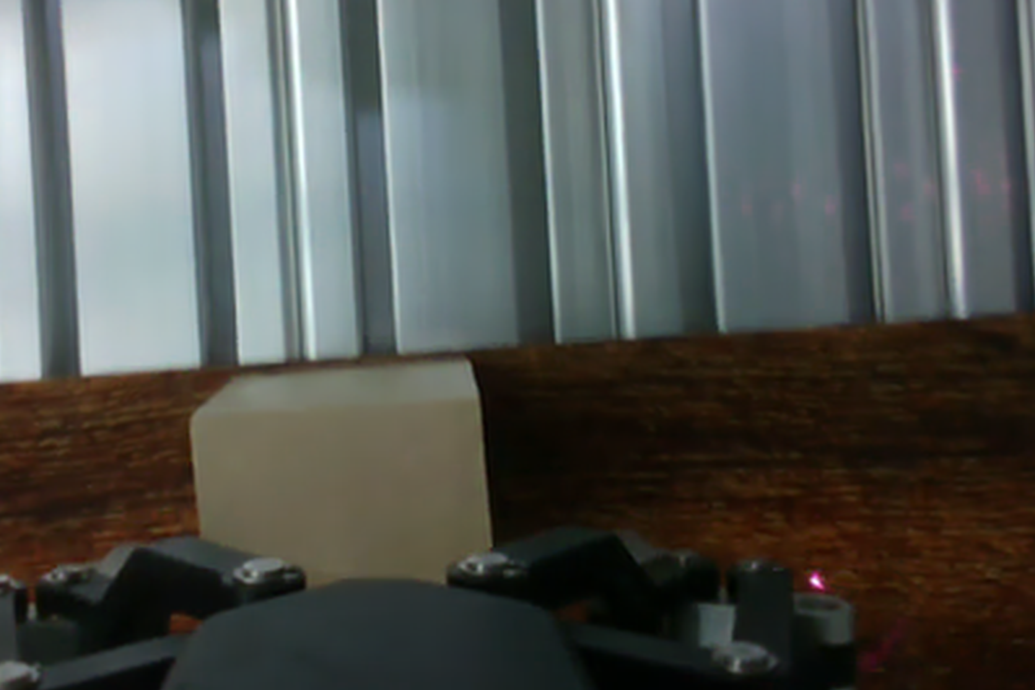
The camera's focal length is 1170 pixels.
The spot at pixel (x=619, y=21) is 0 mm above the table.
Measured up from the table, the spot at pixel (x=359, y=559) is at 59 mm.
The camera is 292 mm above the table.
